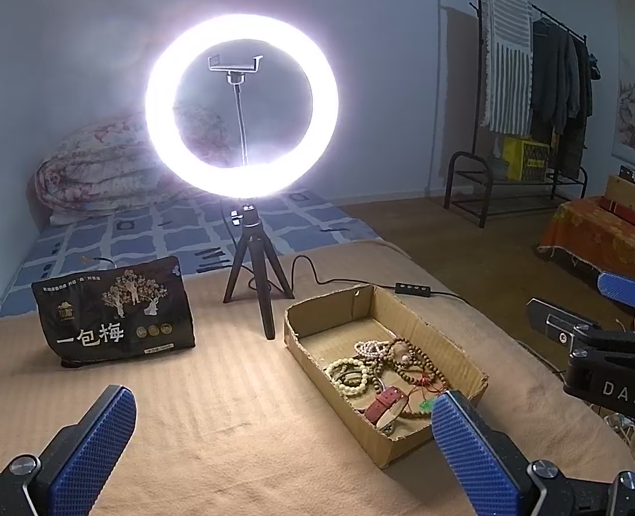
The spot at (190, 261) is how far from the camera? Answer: Roughly 794 mm from the viewpoint.
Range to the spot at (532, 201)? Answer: It's roughly 2439 mm from the lens.
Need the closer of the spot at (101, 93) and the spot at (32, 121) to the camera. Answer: I'd say the spot at (32, 121).
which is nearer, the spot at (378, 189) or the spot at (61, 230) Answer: The spot at (61, 230) is nearer the lens.
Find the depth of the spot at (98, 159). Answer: 996 mm, roughly.
